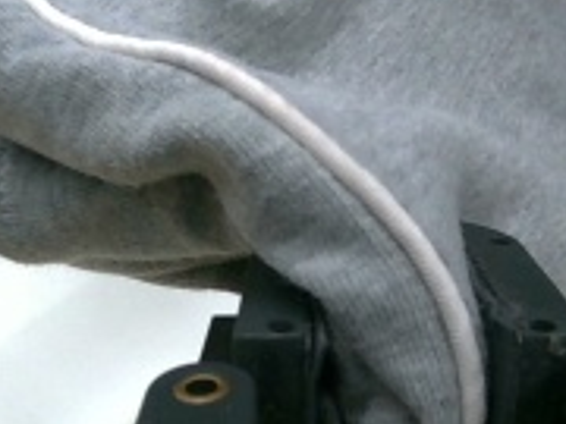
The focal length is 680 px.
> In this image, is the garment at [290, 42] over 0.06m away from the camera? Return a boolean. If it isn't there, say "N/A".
true
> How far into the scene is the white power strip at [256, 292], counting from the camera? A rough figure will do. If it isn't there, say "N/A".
N/A
